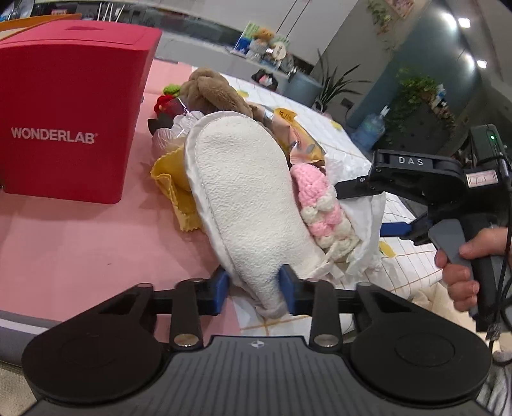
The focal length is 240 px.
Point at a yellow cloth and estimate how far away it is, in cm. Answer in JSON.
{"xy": [172, 182], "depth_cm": 17.9}
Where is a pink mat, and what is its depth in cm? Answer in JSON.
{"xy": [80, 240], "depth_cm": 13.7}
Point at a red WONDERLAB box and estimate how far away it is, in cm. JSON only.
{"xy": [70, 106], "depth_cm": 9.5}
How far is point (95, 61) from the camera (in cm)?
8.3
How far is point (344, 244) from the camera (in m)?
0.224
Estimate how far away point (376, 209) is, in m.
0.219
